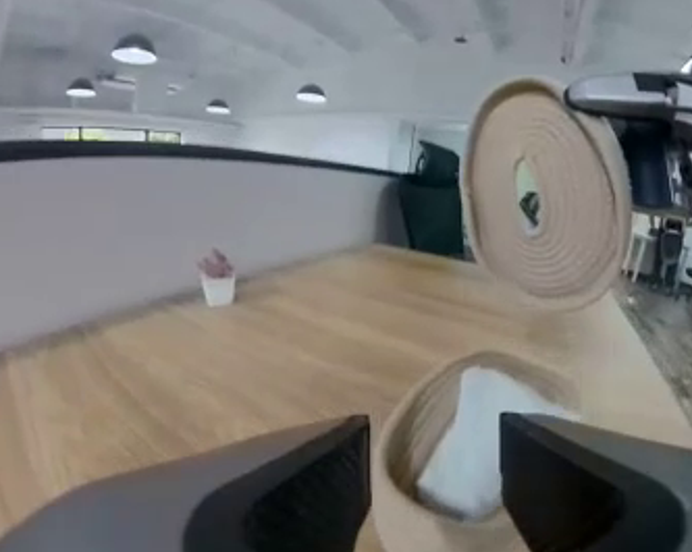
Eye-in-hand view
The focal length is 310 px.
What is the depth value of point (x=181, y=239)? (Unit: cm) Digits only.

58.4

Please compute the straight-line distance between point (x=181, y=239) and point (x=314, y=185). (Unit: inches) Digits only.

15.3

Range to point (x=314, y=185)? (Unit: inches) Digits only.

33.6

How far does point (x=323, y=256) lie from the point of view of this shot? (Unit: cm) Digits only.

91.2

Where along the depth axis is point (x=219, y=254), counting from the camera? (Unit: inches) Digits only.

21.8

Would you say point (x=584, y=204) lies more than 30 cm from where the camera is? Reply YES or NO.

NO

